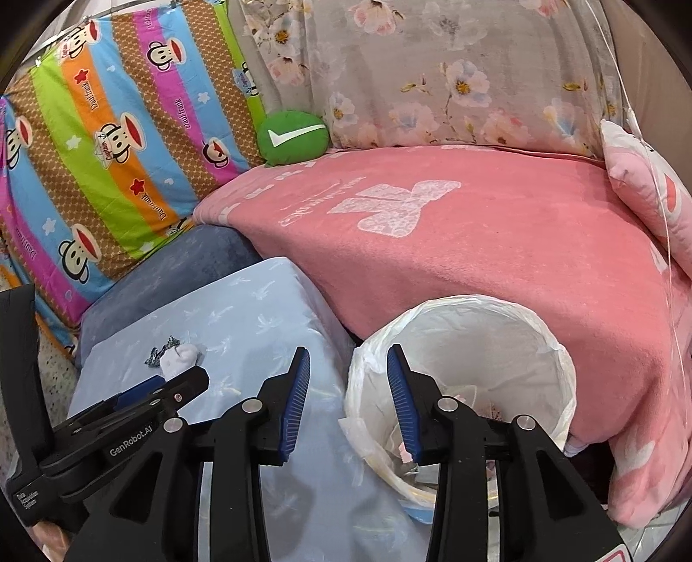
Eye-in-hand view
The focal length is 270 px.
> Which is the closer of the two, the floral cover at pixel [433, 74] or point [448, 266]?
Point [448, 266].
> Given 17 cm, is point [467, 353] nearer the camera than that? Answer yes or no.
No.
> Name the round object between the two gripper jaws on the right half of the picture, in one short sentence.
It is a trash bin lined with a white plastic bag.
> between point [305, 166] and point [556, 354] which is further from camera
Point [305, 166].
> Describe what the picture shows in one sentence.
Black grippers with blue pads are in front of a light blue covered surface and a lined trash bin, with a pink-blanketed bed and colourful patterned fabrics behind them.
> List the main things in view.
gripper, lined bin, blue-covered table, pink blanket, patterned curtains, green cushion
